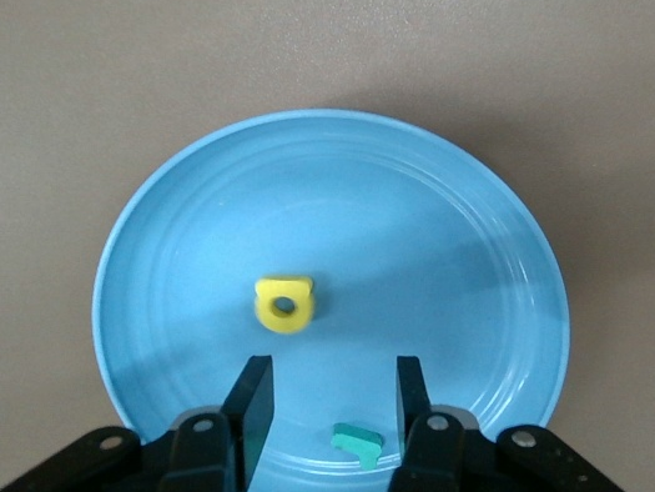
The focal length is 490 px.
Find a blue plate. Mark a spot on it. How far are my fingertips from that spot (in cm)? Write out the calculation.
Where the fingertips would meet: pixel (332, 382), depth ≈ 16.4 cm
Blue plate: pixel (429, 262), depth ≈ 20.8 cm
Forward = object depth - fingertip depth = 20.8 - 16.4 = 4.4 cm
Right of the fingertips ≈ 3.9 cm
Down from the fingertips ≈ -3.5 cm
Total distance = sqrt(forward^2 + right^2 + down^2) = sqrt(4.4^2 + 3.9^2 + (-3.5)^2) = 6.8 cm
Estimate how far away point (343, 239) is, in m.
0.208
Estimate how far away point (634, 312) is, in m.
0.217
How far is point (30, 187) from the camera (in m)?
0.216
